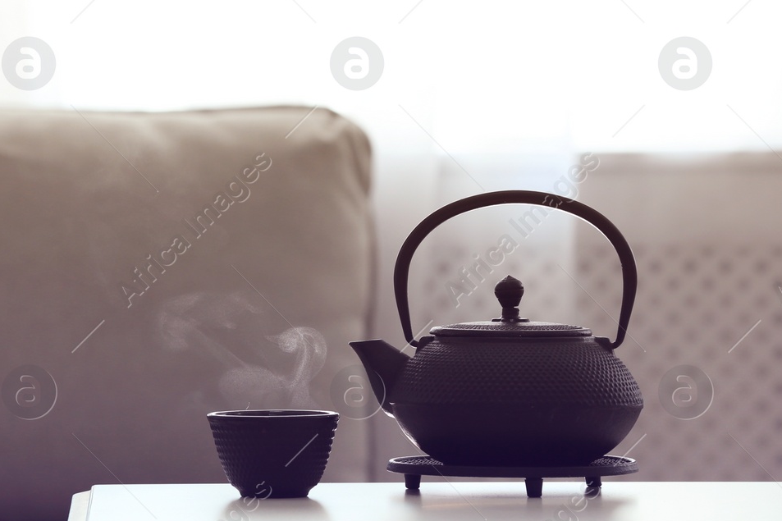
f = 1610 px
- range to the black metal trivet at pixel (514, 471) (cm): 95.7
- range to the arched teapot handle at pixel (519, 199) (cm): 99.5
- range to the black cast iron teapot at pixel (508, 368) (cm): 95.5
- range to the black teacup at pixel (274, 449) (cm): 97.2
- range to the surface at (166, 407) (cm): 135.4
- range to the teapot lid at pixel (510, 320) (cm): 99.9
